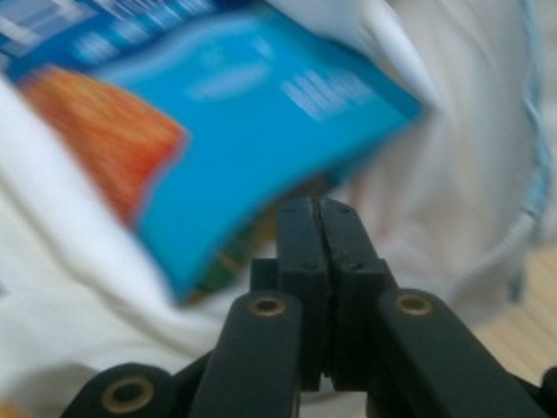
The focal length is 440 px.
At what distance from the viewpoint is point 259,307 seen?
0.07 m

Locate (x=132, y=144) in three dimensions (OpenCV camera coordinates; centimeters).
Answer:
(-4.6, -2.0, 13.8)

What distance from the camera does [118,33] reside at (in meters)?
0.17

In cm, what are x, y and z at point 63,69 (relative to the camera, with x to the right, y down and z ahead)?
(-8.1, -5.3, 16.3)

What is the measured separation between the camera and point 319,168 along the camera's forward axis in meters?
0.13

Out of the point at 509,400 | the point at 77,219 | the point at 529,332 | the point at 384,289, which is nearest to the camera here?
the point at 509,400

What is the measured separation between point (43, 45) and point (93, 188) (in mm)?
79

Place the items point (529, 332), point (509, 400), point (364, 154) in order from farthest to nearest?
point (529, 332)
point (364, 154)
point (509, 400)

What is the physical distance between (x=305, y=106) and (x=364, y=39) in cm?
4.0

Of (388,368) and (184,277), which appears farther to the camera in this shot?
(184,277)

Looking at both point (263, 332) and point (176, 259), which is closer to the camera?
point (263, 332)

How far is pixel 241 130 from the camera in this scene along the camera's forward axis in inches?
5.44

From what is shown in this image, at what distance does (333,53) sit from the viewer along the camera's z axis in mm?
168

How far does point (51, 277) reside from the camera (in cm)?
9.7

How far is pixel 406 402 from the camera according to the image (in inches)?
2.42

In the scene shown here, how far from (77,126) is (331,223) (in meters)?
0.10

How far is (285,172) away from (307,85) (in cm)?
4.3

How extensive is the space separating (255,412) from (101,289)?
0.06 meters

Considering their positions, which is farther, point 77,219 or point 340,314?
point 77,219

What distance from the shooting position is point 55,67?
164mm

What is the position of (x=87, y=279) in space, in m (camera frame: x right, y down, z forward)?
(-0.042, 0.015, 0.095)

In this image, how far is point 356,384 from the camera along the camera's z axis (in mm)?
76

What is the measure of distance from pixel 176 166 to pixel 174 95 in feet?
0.10
